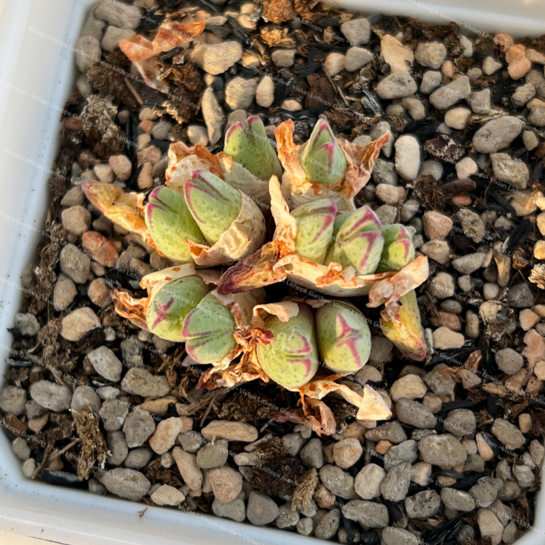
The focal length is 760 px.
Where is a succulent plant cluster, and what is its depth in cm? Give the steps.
Pixel: (296, 252)
Opposite edges: (86, 184), (424, 345)
Apparent size = sqrt((424 - 86)**2 + (345 - 184)**2) = 374 px
True size ~ 4.9 cm
Distance from the camera = focal length * true size / apparent size = 760 * 4.9 / 374 = 10.0 cm
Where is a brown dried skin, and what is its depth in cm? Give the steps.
Pixel: (315, 190)
Opposite edges: (284, 169), (370, 171)
Apparent size = sqrt((370 - 284)**2 + (171 - 169)**2) = 86 px
True size ~ 1.2 cm
Distance from the camera = focal length * true size / apparent size = 760 * 1.2 / 86 = 10.6 cm
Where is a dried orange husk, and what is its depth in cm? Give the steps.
Pixel: (293, 263)
Opposite edges: (238, 261), (422, 280)
Apparent size = sqrt((422 - 238)**2 + (280 - 261)**2) = 185 px
True size ~ 2.3 cm
Distance from the camera = focal length * true size / apparent size = 760 * 2.3 / 185 = 9.4 cm
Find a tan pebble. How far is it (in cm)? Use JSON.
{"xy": [188, 468], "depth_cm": 11.7}
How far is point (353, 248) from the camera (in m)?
0.094
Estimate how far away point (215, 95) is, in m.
0.128
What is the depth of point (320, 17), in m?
0.131
